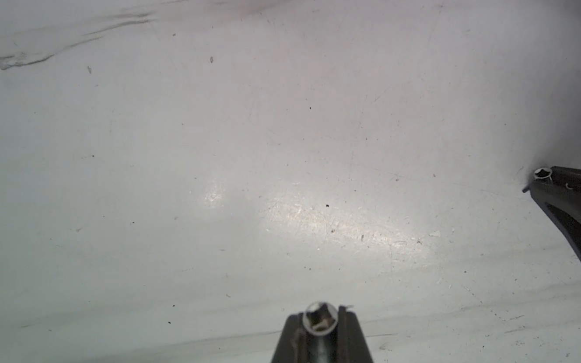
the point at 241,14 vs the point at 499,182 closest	the point at 241,14
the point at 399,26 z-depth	17.0 centimetres
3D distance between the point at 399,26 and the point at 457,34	3.8 centimetres
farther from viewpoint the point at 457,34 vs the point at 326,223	the point at 326,223
